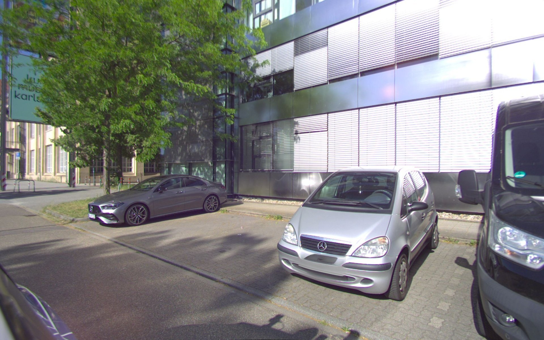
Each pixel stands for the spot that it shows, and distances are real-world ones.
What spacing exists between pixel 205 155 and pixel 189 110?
113 inches

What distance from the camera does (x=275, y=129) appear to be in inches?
508

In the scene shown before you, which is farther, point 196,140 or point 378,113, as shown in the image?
point 196,140

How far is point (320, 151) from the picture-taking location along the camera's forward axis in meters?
11.0

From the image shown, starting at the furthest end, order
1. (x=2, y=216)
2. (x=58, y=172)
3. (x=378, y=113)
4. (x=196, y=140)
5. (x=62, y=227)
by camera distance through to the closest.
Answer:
(x=58, y=172)
(x=196, y=140)
(x=2, y=216)
(x=378, y=113)
(x=62, y=227)

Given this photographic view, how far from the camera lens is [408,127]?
8986 mm

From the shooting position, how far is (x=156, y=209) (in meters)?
8.64

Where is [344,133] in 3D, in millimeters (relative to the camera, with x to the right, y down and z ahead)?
(2817, -1284, 10421)

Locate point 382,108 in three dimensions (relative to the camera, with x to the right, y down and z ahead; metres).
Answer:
(3.85, -1.98, 9.51)

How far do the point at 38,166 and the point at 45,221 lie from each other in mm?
42689

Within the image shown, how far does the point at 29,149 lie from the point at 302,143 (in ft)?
174

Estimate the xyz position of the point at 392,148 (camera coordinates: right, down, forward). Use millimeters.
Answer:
(4118, -671, 9338)

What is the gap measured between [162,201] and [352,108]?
7.20 m

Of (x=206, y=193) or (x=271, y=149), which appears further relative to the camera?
(x=271, y=149)

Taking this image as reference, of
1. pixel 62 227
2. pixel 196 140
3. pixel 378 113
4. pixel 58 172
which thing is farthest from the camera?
pixel 58 172

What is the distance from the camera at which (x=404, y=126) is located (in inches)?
358

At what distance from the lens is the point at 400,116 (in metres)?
9.22

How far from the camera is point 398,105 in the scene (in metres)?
9.19

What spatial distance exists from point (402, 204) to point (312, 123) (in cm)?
800

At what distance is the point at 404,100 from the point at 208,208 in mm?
7547

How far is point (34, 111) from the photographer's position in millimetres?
22540

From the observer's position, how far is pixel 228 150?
14352 millimetres
